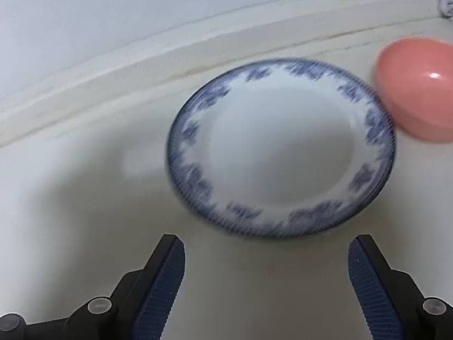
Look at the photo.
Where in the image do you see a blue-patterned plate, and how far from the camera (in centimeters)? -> (280, 149), 31.6 cm
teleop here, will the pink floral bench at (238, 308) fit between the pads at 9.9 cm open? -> No pink floral bench in view, so I can't say.
